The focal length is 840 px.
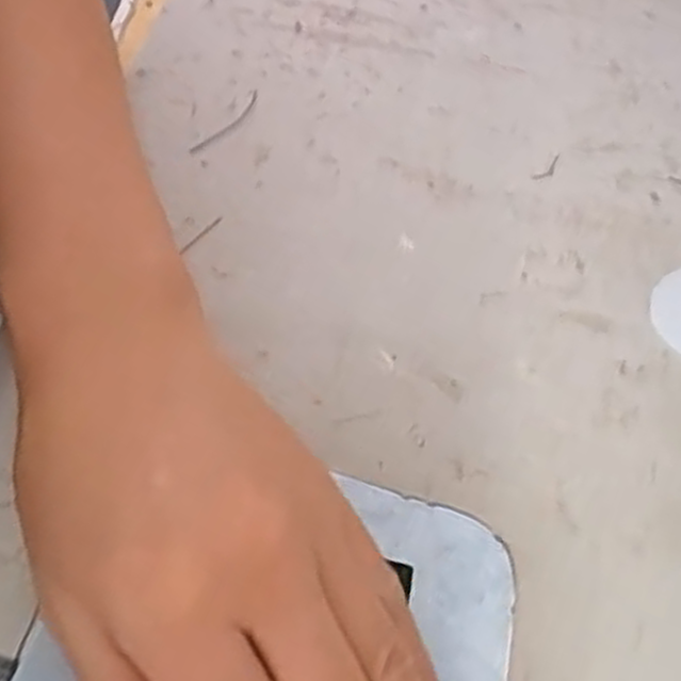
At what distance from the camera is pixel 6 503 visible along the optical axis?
28.5 cm

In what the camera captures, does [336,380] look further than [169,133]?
No

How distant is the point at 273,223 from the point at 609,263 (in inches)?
5.07

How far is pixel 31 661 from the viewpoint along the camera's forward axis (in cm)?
26.4

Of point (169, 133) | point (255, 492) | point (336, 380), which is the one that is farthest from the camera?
point (169, 133)

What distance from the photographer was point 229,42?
356 millimetres

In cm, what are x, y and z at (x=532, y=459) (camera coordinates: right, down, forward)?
(6.4, 3.8, 28.3)

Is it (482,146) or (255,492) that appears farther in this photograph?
(482,146)

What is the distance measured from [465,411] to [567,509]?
0.045 meters

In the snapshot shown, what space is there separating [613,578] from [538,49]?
0.219 metres

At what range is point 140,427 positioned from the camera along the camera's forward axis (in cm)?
22.0

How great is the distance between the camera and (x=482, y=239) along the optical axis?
0.320 m

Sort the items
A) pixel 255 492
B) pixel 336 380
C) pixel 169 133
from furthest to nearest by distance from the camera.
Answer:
pixel 169 133
pixel 336 380
pixel 255 492

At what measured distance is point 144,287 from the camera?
244 mm

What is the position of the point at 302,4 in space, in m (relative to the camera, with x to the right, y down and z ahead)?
(-0.017, -0.151, 0.365)

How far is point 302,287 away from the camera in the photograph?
1.021 ft

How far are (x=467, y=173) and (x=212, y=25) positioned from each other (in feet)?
0.432

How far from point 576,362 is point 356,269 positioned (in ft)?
0.285

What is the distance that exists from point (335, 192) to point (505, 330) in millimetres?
86

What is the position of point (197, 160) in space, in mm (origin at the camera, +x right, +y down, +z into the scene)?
(-55, -72, 330)

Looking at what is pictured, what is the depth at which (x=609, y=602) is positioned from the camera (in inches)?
10.54

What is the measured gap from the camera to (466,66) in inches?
13.86
